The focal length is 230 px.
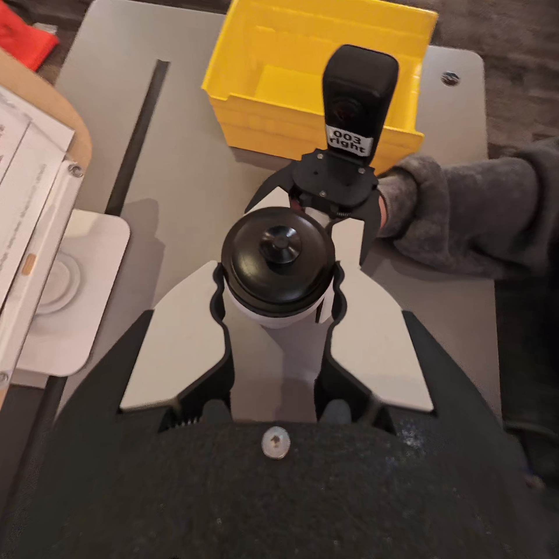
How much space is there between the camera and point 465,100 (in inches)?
16.77

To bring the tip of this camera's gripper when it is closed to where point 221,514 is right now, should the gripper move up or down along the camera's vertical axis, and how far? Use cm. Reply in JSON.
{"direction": "down", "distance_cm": 5.0}

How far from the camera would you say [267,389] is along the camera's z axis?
31.1 centimetres

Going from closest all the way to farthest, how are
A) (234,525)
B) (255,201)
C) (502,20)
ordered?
(234,525)
(255,201)
(502,20)

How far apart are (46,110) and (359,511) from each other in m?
0.36

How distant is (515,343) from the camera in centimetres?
37.8

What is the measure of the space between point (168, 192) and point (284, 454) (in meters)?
0.41

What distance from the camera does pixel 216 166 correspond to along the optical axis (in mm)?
382

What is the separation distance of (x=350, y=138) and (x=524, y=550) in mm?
218

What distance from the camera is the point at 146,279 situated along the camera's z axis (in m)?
0.34

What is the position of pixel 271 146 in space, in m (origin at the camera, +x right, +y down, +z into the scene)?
(-0.012, -0.207, 0.365)

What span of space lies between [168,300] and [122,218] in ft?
1.12

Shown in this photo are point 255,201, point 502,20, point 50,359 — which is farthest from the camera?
point 502,20

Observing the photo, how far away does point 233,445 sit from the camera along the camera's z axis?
4.8 cm

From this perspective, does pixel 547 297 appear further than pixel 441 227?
Yes

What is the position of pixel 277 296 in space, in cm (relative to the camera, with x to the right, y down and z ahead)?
(-0.1, 0.9, 12.0)

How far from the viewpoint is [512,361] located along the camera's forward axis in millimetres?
367

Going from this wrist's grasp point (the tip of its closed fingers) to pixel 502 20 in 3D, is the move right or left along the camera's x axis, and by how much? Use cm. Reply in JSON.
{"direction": "right", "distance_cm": 133.7}

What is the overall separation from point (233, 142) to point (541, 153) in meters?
0.42

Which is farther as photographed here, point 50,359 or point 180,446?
point 50,359

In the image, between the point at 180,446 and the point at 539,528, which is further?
the point at 539,528

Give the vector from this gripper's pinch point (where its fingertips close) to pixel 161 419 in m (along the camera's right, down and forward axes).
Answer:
(-0.027, 0.044, -0.087)

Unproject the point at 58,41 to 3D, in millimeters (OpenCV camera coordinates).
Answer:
(-1165, -1251, 1234)

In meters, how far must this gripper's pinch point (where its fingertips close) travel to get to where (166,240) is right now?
0.27

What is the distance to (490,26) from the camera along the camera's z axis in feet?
4.57

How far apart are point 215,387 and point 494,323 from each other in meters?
0.43

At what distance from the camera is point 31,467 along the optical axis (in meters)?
0.28
